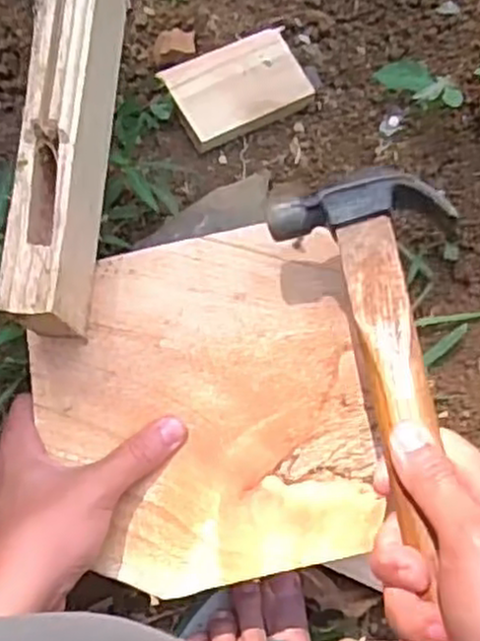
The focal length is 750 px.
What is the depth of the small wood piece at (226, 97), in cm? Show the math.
Endpoints: (180, 113), (297, 60)
Physical span ≈ 9.6 cm
Span in pixels = √((297 − 180)² + (113 − 60)²) = 128 px
Depth = focal length × physical span ÷ span in pixels = 750 × 9.6 ÷ 128 = 56.2 cm
